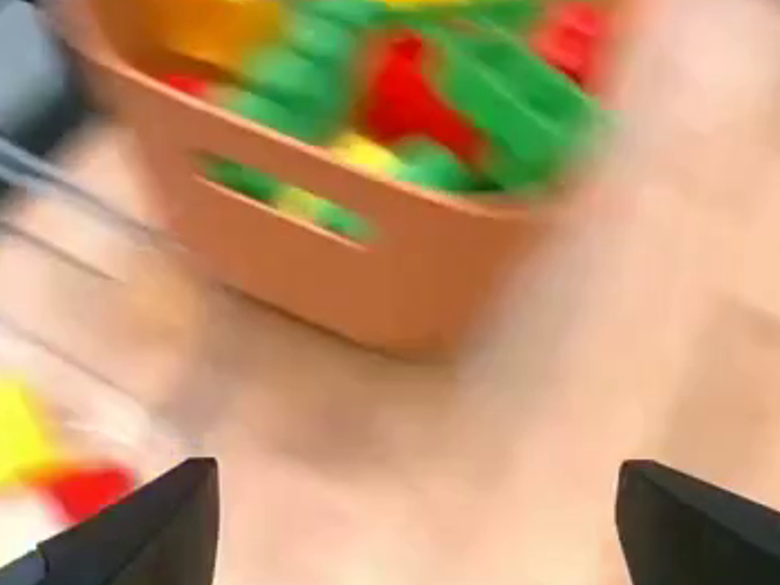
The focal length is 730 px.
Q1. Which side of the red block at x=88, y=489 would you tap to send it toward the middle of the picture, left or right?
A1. left

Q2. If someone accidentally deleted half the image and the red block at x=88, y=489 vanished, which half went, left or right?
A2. left

